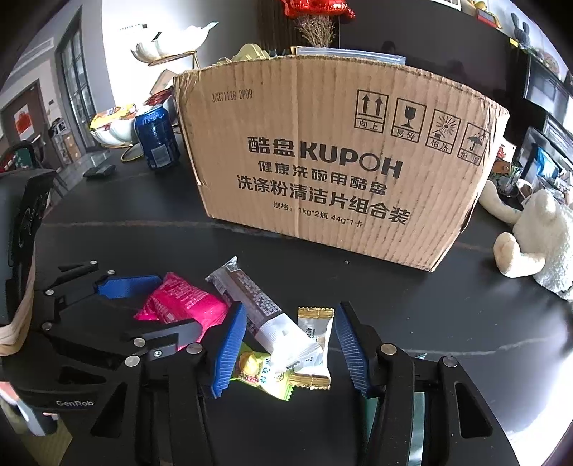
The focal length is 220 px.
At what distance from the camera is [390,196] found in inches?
5.21

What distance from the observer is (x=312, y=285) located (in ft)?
0.575

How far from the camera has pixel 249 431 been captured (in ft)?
0.340

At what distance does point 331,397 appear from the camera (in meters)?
0.118

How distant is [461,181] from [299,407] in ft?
0.575

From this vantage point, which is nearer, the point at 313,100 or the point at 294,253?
the point at 313,100

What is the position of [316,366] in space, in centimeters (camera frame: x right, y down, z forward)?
(1.6, 7.4, 12.1)

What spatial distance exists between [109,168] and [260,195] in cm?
45.3

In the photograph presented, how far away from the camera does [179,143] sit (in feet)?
1.154

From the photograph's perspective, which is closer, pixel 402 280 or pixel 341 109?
pixel 341 109

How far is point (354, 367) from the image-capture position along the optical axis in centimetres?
8.1

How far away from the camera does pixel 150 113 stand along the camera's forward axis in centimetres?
24.9

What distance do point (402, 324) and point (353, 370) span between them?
89mm

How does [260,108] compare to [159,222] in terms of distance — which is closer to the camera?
[260,108]

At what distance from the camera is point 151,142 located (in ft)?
0.912

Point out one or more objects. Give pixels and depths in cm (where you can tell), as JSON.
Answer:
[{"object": "gold-and-white candy", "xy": [315, 337], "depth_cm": 13.7}, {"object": "dark green packet", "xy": [417, 412]}, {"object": "white plush toy", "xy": [537, 243]}, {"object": "cardboard box", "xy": [336, 161], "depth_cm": 13.0}, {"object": "grey-and-white snack bar", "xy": [265, 315], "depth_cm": 13.9}, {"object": "green-yellow candy", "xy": [261, 372], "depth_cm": 12.0}]

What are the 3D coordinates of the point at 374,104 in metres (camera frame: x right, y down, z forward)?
(0.045, -0.076, 0.094)

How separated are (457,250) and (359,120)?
0.598 feet
